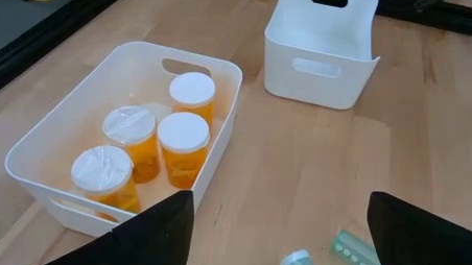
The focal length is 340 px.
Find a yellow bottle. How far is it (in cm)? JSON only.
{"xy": [128, 124], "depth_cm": 30.2}
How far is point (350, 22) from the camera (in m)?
0.524
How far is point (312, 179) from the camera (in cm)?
37.2
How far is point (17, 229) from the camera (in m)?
0.305
